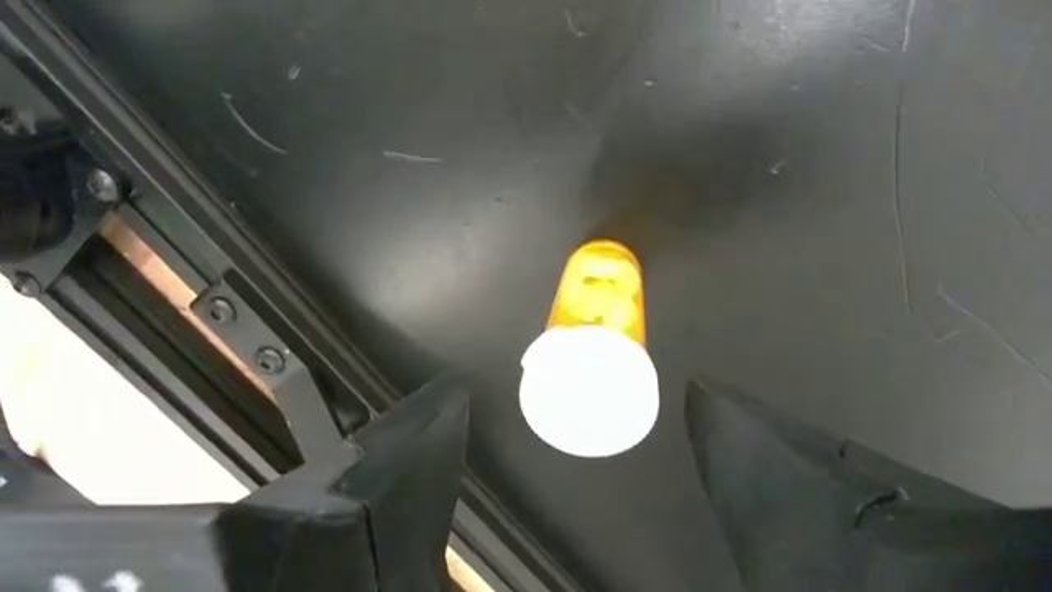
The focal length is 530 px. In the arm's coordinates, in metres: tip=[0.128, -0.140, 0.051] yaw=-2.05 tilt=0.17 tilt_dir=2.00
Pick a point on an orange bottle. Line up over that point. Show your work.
Orange bottle: pixel (595, 347)
Where the gripper would land: (579, 393)
Error right in the picture ≈ 0.003 m
Error up in the picture ≈ 0.009 m
Picture right, in the arm's axes = (cos(yaw), sin(yaw)) = (cos(-2.05), sin(-2.05)) = (-0.461, -0.887)
Picture up, in the arm's axes = (-sin(yaw), cos(yaw)) = (0.887, -0.461)
Move = error right * picture right + error up * picture up = 0.003 * (-0.461, -0.887) + 0.009 * (0.887, -0.461) = (0.007, -0.007) m
New position = tip + move = (0.128, -0.140) + (0.007, -0.007) = (0.135, -0.147) m
Distance to move = sqrt(0.007^2 + (-0.007)^2) = 0.010 m
Lined up already (within 0.02 m)? 0.010 < 0.02, so yes
